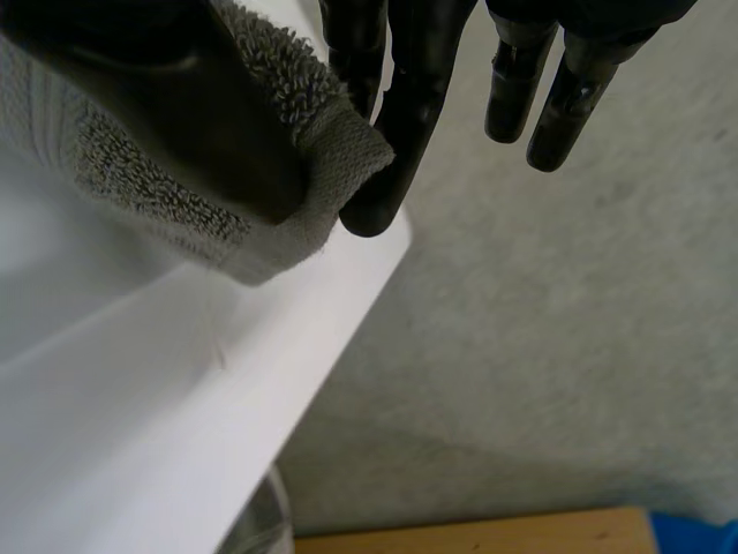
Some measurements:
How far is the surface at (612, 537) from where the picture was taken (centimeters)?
73.8 cm

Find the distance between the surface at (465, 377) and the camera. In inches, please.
29.9 in

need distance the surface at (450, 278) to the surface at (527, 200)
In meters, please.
0.162 m

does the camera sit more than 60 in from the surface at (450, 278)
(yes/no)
No

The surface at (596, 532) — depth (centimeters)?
75.7 cm

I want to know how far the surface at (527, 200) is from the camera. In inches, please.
24.2 in

